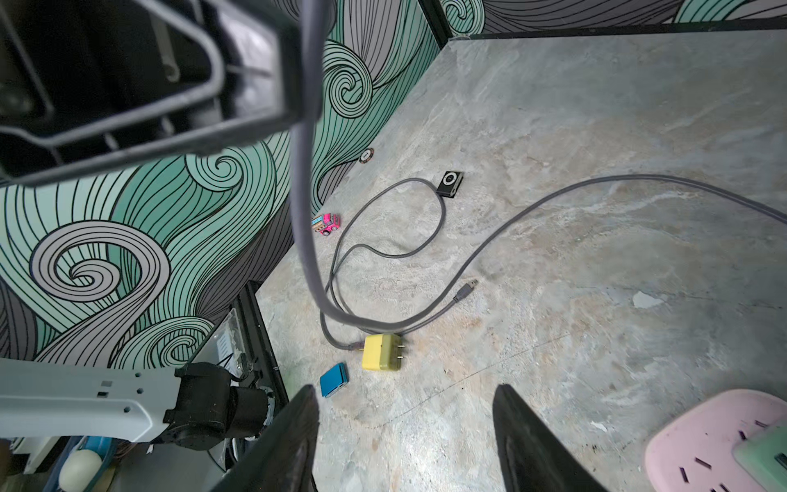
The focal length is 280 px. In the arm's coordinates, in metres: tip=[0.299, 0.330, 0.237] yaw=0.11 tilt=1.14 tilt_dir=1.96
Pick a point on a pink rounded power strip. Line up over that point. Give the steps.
Pink rounded power strip: pixel (690, 462)
Where the gripper would land: (529, 430)
Error right in the picture: about 0.101 m
Error up in the picture: about -0.019 m
Picture right, in the arm's axes = (cos(yaw), sin(yaw)) = (cos(0.11), sin(0.11)) = (0.994, 0.110)
Picture up, in the arm's axes = (-sin(yaw), cos(yaw)) = (-0.110, 0.994)
Move = error right * picture right + error up * picture up = 0.101 * (0.994, 0.110) + (-0.019) * (-0.110, 0.994) = (0.102, -0.008) m
New position = tip + move = (0.299, 0.330) + (0.102, -0.008) = (0.401, 0.322) m
Distance to move = sqrt(0.102^2 + (-0.008)^2) = 0.102 m
Lined up before moving (within 0.02 m)? 0.102 >= 0.02, so no
